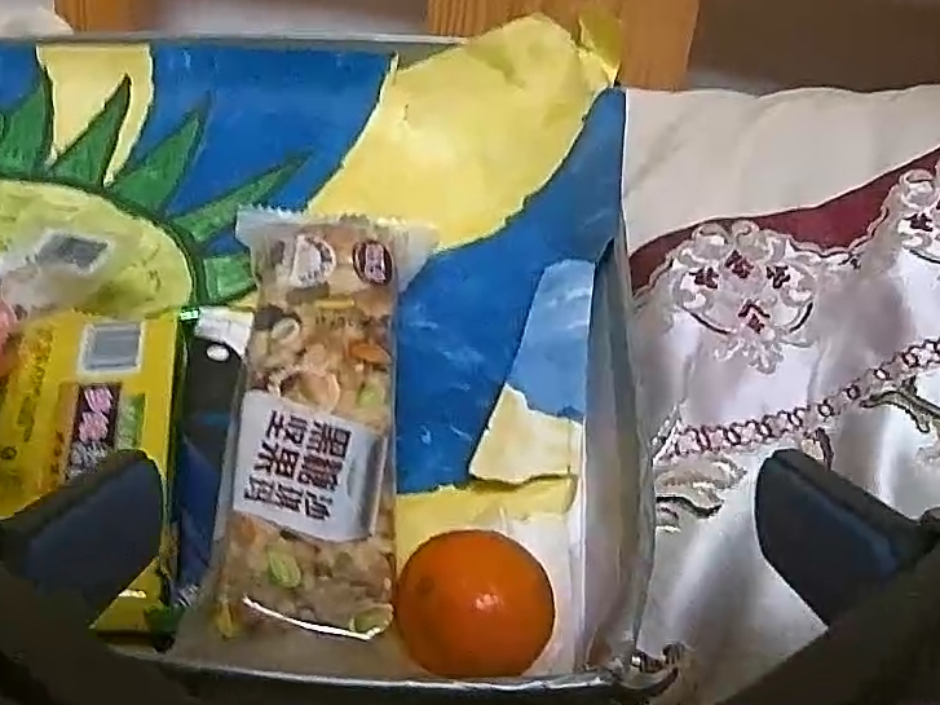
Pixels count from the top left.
If you number the objects in this photo along a horizontal line so that the yellow snack pack gets a larger number than the small round orange tangerine at pixel <473, 604>, do you start counting from the right or left? -> right
Filling the blank in 'the small round orange tangerine at pixel <473, 604> is to the ___ of the yellow snack pack', which word makes it false, right or left? -> left
If the photo is rotated 90 degrees clockwise, which ends up farther left: the small round orange tangerine at pixel <473, 604> or the yellow snack pack? -> the small round orange tangerine
